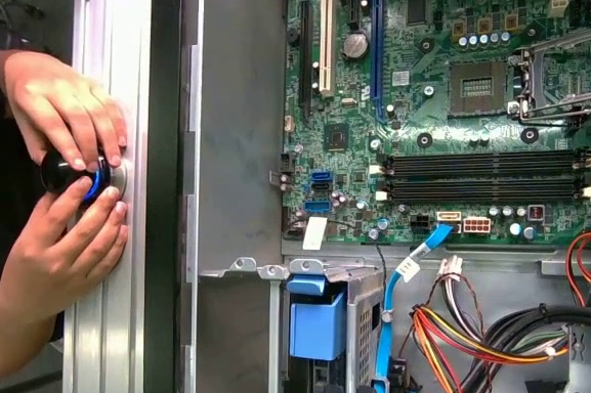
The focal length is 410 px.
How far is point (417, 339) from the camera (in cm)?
27.8
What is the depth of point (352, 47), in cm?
33.3
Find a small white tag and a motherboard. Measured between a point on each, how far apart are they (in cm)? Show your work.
Small white tag: at (314, 230), depth: about 28.5 cm
Motherboard: at (458, 111), depth: about 31.1 cm
Gap in the image plane: about 14.4 cm
Depth gap = 31.1 - 28.5 = 2.6 cm
Total distance = sqrt(gap in the image plane^2 + depth gap^2) = sqrt(14.4^2 + 2.6^2) = 14.6 cm
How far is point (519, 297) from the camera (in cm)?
30.9
